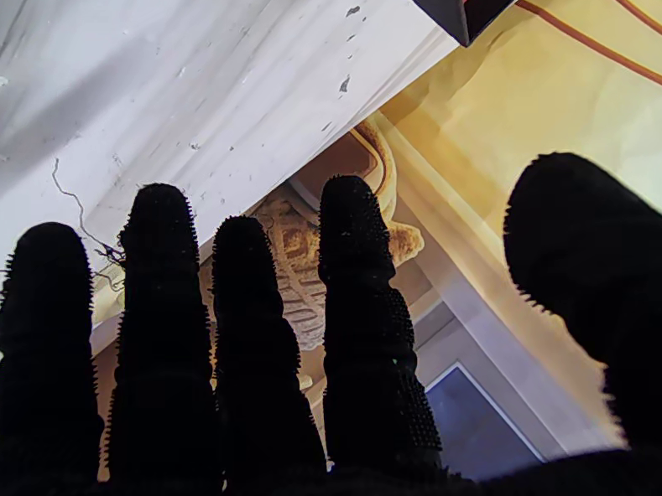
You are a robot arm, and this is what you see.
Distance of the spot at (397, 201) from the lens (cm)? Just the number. 54.7
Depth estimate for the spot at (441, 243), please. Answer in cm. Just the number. 53.5
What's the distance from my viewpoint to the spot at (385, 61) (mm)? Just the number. 393
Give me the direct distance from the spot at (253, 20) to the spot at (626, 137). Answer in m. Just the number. 0.512
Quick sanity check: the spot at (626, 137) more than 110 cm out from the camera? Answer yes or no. No
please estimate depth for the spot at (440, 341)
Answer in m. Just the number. 0.518
